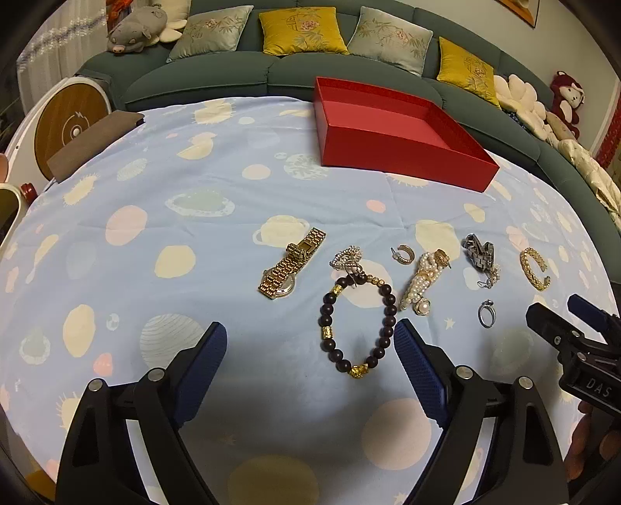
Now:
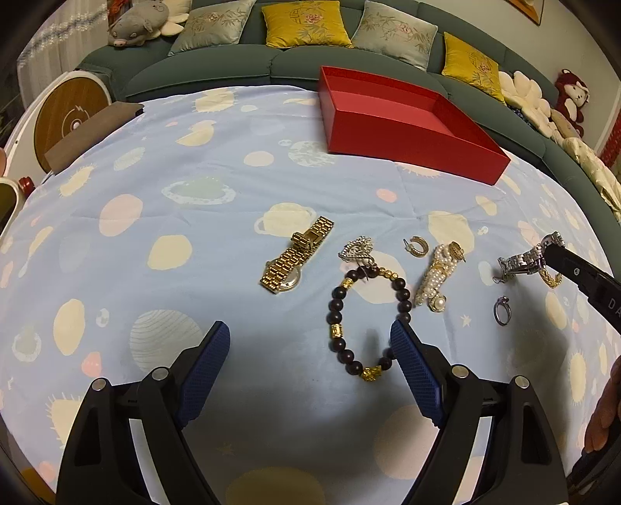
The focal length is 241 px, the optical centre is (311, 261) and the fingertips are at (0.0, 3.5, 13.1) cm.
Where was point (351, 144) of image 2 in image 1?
[344, 157]
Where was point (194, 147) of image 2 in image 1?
[194, 161]
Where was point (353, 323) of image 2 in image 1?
[342, 325]
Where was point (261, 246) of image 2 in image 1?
[259, 255]
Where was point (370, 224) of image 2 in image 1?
[359, 234]
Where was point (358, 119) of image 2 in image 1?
[350, 134]
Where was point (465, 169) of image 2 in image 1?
[454, 177]
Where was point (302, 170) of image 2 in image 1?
[297, 183]
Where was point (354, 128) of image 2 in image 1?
[346, 142]
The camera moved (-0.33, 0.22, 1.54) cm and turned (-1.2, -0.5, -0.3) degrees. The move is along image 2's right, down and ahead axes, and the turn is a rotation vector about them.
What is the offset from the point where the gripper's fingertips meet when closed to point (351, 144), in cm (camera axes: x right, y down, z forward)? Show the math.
Match in image 1: (344, 157)
Lens distortion: small
Corrected for the turn = (344, 157) rotated by (1.2, 0.5, 0.3) degrees = (347, 151)
Parallax in y = 151 − 144 = 7 px, too small to triangulate
Estimated depth ≈ 22.2 cm
Right of the camera ≈ 4.0 cm
Down from the camera ≈ -11.8 cm
From the fingertips = (right, down, depth) − fingertips = (4.0, -11.8, 22.2) − (0.0, 3.5, 13.1) = (4.0, -15.3, 9.1) cm
Between the fingers? no
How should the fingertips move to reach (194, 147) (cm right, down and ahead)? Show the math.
Match in image 1: (194, 161)
Lens distortion: too large to triangulate
Estimated depth ≈ 20.8 cm
Right of the camera ≈ -12.2 cm
Down from the camera ≈ -11.7 cm
From the fingertips = (right, down, depth) − fingertips = (-12.2, -11.7, 20.8) − (0.0, 3.5, 13.1) = (-12.2, -15.2, 7.7) cm
Between the fingers? no
